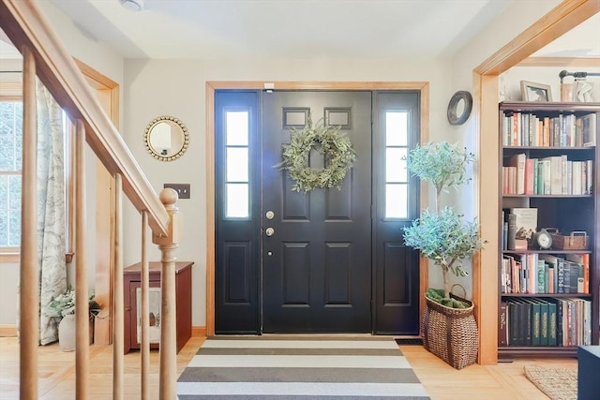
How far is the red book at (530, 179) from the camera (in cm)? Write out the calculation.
Edges: (531, 158), (530, 195)
Real span ≈ 27.1 cm
Apparent span = √((531 - 530)² + (195 - 158)²) = 37 px
Focal length ≈ 320 px
Depth = focal length · real span / apparent span = 320 · 27.1 / 37 = 234.4 cm
